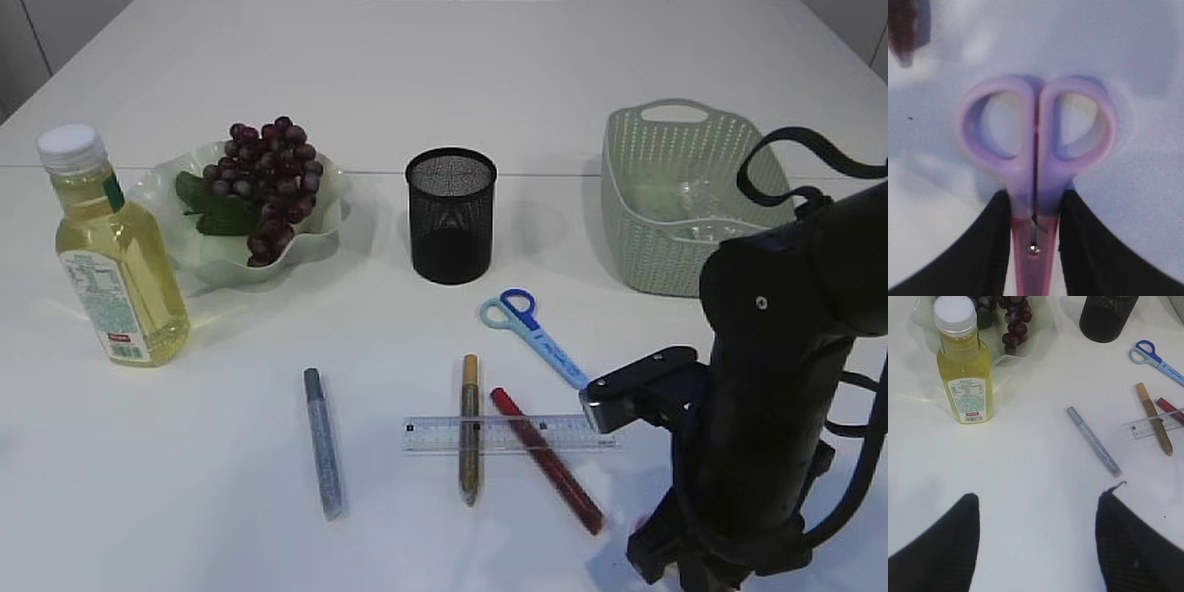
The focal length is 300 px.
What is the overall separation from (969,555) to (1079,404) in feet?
1.351

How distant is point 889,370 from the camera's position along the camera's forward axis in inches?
18.66

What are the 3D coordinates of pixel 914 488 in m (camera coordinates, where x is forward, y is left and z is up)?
(0.416, 0.166, -0.060)

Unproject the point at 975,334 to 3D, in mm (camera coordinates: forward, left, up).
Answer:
(309, 62, 112)

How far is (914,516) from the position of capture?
40.4 cm

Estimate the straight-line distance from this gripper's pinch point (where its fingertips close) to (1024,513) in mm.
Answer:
308

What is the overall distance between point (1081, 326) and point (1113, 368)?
0.098 metres

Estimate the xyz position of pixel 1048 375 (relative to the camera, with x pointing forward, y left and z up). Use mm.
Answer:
(505, -21, 114)

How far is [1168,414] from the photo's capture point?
0.495m

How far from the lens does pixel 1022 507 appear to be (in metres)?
0.423

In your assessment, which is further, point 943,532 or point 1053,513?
point 1053,513

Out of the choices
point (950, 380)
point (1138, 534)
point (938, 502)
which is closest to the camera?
point (1138, 534)

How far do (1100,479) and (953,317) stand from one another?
0.976ft

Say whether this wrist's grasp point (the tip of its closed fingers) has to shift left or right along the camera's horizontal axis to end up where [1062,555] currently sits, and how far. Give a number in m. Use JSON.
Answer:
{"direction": "right", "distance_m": 0.033}

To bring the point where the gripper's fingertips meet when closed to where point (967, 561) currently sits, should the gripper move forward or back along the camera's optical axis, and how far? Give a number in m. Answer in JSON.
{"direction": "back", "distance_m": 0.020}

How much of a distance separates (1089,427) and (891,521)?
31.1cm

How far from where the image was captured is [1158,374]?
20.92 inches

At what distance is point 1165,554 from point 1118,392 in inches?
18.04

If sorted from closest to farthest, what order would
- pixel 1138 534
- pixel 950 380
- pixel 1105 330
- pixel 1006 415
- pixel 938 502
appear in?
pixel 1138 534
pixel 950 380
pixel 938 502
pixel 1006 415
pixel 1105 330

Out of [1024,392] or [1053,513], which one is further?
[1024,392]

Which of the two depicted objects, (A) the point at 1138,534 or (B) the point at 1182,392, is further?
(B) the point at 1182,392

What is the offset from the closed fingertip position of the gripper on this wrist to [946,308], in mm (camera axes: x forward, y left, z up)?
(157, 84, 153)

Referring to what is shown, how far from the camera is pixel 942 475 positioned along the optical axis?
1.399 ft

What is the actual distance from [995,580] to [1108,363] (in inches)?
15.15

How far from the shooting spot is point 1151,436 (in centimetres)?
48.5

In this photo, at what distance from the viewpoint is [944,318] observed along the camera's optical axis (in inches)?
10.89

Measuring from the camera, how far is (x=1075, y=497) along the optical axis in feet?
1.434
